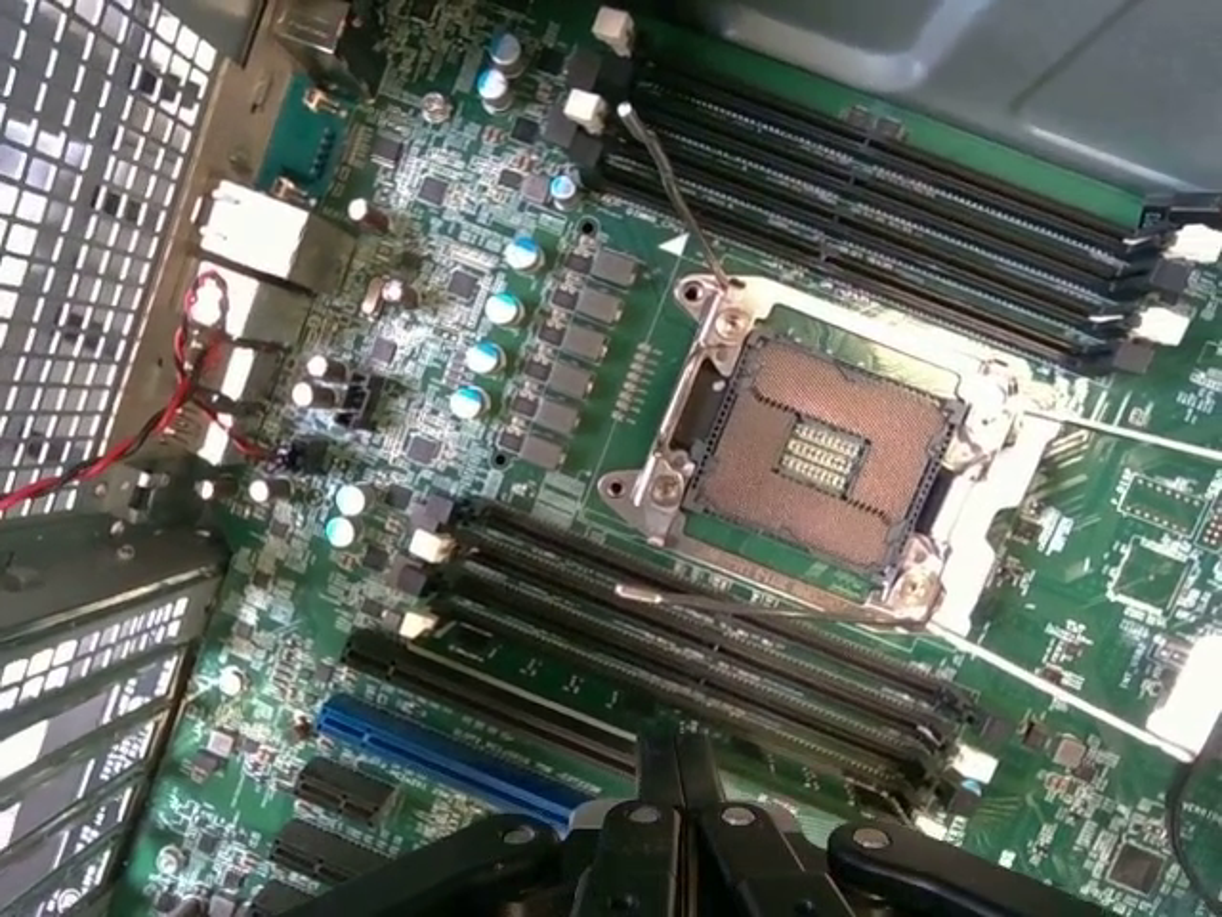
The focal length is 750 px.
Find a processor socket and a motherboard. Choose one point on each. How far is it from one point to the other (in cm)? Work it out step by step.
Processor socket: pixel (825, 449), depth ≈ 20.1 cm
Motherboard: pixel (863, 511), depth ≈ 20.0 cm
Difference across the image ≈ 1.9 cm
Depth difference = 20.1 − 20.0 = 0.1 cm
Straight-line distance = √(difference across the image² + depth difference²) = √(1.9² + 0.1²) = 1.9 cm
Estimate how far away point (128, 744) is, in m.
0.204
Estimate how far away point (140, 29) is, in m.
0.146
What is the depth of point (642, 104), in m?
0.195
